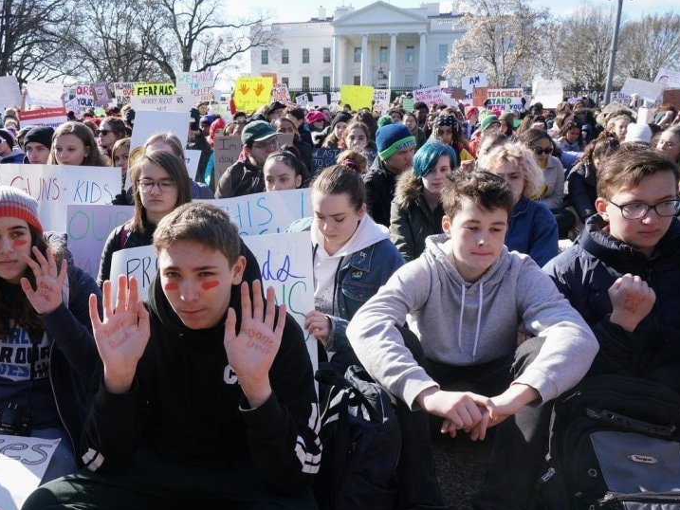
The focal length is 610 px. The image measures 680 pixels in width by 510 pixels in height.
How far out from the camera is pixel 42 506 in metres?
2.04

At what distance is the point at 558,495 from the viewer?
2.33 m

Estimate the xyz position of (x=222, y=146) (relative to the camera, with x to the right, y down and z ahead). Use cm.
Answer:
(-143, -132, 741)

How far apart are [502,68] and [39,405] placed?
42.0 m

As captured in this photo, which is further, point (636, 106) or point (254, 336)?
point (636, 106)

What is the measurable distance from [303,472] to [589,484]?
1063 mm

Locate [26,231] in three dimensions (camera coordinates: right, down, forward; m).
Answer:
(-1.39, -0.10, 2.68)

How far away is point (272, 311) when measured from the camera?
2135 millimetres

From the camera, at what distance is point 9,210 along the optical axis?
8.62ft

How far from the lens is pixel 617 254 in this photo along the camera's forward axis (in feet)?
9.08

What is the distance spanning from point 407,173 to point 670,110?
9681mm

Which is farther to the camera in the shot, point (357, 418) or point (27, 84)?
point (27, 84)

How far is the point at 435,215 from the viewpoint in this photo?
4.48m

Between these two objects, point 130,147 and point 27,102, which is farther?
point 27,102

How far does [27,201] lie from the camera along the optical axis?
8.93 feet

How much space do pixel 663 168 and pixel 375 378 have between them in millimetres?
1564

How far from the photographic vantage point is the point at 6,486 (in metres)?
2.20

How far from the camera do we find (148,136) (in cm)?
616

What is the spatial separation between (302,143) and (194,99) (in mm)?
5687

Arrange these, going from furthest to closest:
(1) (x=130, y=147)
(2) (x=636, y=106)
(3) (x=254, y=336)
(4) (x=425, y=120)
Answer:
1. (2) (x=636, y=106)
2. (4) (x=425, y=120)
3. (1) (x=130, y=147)
4. (3) (x=254, y=336)

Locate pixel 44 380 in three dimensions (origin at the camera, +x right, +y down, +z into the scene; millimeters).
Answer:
(-1301, 553, 2668)

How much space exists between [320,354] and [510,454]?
1.09m

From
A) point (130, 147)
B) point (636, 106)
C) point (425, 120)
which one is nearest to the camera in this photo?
point (130, 147)
